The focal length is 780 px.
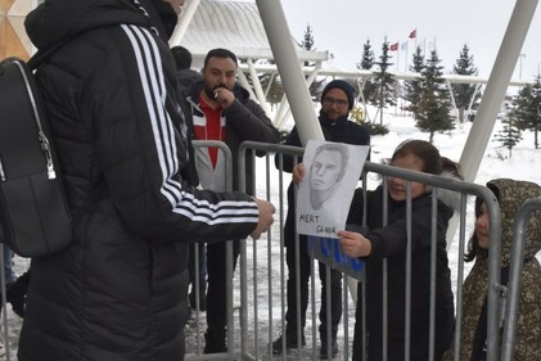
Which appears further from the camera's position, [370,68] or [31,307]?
[370,68]

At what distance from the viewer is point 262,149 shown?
4609mm

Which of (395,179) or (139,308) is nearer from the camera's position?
(139,308)

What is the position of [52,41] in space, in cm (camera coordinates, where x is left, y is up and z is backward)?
(62, 39, -228)

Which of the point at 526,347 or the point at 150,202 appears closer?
the point at 150,202

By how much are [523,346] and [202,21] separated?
32577 millimetres

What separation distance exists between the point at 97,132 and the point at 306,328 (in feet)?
14.1

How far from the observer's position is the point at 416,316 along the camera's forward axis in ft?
10.7

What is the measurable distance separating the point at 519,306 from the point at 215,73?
3340 mm

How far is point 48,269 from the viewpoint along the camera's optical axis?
7.75 feet

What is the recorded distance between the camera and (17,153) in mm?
2211

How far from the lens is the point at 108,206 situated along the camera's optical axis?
7.52 ft

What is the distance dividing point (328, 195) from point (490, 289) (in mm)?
979

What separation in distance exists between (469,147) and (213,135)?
7.15ft

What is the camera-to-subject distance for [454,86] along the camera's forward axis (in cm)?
6602

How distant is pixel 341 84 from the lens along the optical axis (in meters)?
5.58

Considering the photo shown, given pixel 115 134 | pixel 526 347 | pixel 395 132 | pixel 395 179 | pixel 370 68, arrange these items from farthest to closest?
pixel 370 68 → pixel 395 132 → pixel 395 179 → pixel 526 347 → pixel 115 134

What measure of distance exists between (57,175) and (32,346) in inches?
22.2

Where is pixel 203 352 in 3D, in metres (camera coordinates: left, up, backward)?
(0.45, -1.18, -5.40)

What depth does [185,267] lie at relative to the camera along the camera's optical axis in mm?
2519

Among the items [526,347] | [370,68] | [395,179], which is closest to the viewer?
[526,347]

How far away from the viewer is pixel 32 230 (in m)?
2.22

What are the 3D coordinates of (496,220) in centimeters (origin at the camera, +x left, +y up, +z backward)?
(-77, -14, -262)
